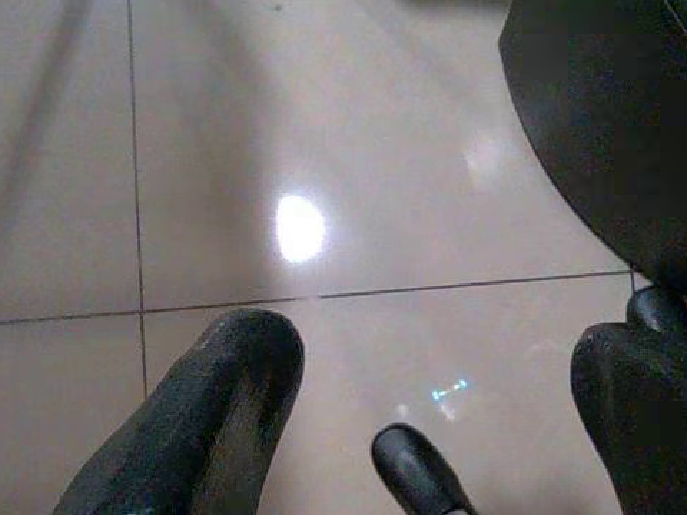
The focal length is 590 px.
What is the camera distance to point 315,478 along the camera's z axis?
62.0cm

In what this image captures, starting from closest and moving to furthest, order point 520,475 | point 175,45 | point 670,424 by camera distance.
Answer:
point 670,424
point 520,475
point 175,45

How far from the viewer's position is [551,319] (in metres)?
0.634

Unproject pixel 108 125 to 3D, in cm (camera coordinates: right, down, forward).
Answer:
(-27.3, -15.4, 70.9)

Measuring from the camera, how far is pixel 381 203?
0.675 meters

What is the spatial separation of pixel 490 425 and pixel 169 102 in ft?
1.713

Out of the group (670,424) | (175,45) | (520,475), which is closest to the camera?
(670,424)

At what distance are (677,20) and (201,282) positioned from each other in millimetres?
527

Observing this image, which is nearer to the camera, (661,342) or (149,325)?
(661,342)

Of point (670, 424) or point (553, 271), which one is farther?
point (553, 271)

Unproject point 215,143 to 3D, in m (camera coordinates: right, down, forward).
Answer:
(-0.148, -0.132, 0.699)

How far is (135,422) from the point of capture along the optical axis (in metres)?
0.071

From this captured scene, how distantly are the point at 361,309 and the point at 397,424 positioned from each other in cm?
13.1

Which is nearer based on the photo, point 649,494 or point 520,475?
point 649,494

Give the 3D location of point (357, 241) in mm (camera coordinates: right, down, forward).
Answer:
(17, -18, 673)

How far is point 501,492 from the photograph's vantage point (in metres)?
0.606

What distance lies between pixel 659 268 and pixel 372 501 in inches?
15.74

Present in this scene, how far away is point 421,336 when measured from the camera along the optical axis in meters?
0.643

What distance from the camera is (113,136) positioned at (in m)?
0.708

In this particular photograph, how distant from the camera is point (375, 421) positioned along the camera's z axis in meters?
0.625

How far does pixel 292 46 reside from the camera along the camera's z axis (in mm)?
704

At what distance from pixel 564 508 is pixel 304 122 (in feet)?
1.729

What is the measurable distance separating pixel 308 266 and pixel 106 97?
311mm
